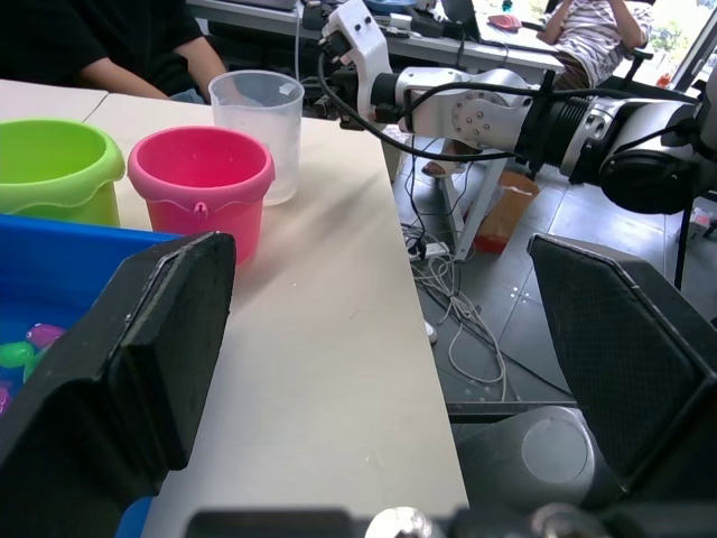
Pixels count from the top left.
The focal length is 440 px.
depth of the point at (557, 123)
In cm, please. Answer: 36.7
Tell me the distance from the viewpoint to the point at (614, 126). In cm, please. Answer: 34.6
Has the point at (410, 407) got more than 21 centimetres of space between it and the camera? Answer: yes
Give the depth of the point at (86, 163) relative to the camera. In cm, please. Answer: 36.7
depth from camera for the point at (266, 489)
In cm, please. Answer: 25.2
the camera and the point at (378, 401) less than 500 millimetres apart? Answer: yes
